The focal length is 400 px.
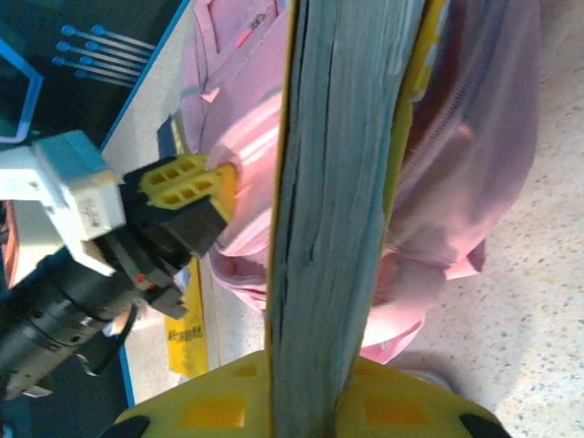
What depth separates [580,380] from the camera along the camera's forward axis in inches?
9.71

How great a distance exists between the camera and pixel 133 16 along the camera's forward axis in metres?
0.64

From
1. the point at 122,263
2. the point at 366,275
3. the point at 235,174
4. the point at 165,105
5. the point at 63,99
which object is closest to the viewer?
the point at 366,275

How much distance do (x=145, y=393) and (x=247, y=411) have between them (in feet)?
2.64

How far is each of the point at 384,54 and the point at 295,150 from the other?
0.76 inches

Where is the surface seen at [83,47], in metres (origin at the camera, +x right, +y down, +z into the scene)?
(-0.351, -0.289, 0.671)

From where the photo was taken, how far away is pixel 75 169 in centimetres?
19.1

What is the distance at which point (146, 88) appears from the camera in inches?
28.23

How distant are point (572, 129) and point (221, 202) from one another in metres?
0.23

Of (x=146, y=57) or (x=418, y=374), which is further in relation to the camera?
(x=146, y=57)

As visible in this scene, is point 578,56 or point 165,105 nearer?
point 578,56

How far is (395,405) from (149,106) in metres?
0.73

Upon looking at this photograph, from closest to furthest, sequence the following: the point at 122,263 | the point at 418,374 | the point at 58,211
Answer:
the point at 58,211, the point at 122,263, the point at 418,374

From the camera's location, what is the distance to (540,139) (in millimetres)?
261

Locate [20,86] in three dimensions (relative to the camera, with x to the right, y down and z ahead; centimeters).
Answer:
(-48.6, -23.7, 71.4)

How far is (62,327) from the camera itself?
0.24 m

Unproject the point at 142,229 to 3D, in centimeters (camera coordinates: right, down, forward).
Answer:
(-9.1, 0.6, 24.2)

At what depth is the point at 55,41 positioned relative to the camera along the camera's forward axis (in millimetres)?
647

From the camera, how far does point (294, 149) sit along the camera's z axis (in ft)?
0.19

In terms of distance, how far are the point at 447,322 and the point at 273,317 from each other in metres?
0.29

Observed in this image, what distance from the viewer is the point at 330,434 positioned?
0.215ft

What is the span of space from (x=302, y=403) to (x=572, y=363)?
10.47 inches

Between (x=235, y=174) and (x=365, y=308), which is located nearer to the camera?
(x=365, y=308)
